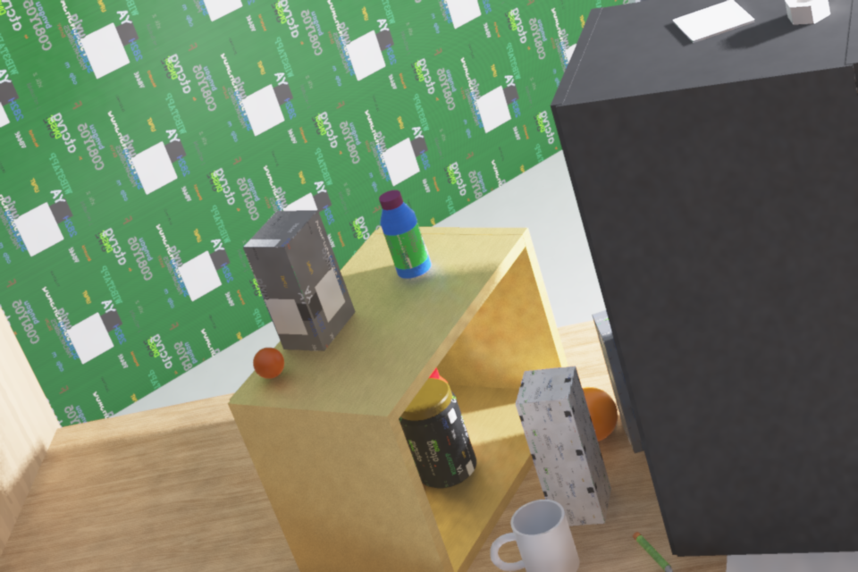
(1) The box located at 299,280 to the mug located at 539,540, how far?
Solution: Best guess: 1.4 feet.
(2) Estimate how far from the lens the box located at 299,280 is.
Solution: I'd estimate 6.5 feet.
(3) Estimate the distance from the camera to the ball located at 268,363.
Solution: The ball located at 268,363 sits about 6.5 feet away.
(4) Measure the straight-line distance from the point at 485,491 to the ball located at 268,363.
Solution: About 1.2 feet.
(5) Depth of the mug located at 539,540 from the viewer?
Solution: It's about 6.3 feet away.
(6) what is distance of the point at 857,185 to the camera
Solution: Approximately 5.2 feet.
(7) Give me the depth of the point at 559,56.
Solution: Estimated at 15.0 feet.
